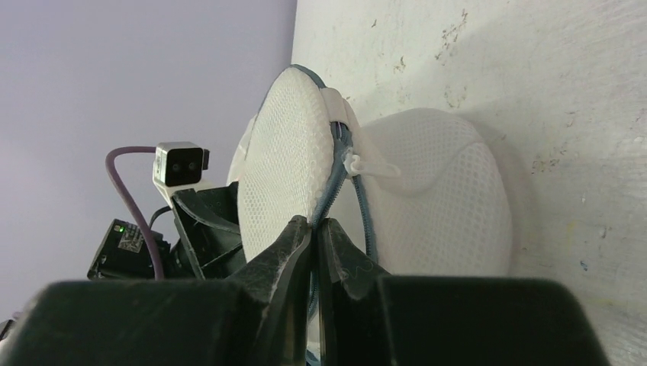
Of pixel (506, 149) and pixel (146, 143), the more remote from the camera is pixel (146, 143).
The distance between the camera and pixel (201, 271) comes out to 29.4 cm.
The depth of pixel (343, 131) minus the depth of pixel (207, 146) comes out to -63.6 cm.
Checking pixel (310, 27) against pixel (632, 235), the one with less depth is pixel (632, 235).
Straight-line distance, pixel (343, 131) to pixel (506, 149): 10.2 cm.
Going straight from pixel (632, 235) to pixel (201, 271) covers 28.9 cm.
